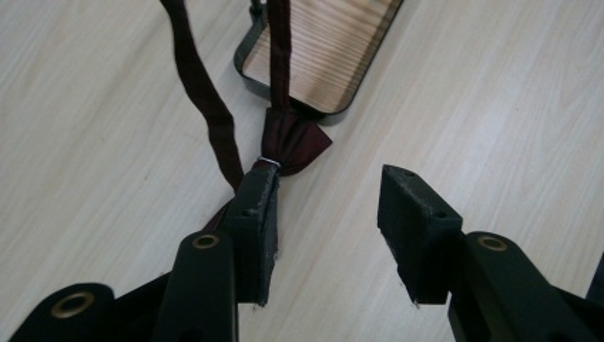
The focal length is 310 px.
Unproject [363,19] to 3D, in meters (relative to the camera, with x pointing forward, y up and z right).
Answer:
(0.265, 0.131, 0.053)

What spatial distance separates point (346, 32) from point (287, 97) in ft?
0.288

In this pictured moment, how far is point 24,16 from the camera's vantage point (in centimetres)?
28.1

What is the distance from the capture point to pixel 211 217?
247 mm

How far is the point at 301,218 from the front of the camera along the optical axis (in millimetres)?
245

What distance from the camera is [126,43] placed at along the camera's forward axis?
274 millimetres

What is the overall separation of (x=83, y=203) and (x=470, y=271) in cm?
28.4

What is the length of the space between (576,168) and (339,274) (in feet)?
0.685

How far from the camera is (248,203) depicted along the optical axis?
0.080 m

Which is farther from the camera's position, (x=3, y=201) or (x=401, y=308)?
(x=3, y=201)

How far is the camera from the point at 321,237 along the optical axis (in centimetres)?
24.3

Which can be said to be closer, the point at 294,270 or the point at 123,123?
the point at 294,270

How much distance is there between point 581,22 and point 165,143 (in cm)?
37.3

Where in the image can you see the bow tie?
(292, 140)

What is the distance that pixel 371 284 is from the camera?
9.31 inches

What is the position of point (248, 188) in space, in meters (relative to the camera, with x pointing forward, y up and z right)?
(0.089, -0.005, -0.015)

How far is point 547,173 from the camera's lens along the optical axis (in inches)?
9.75
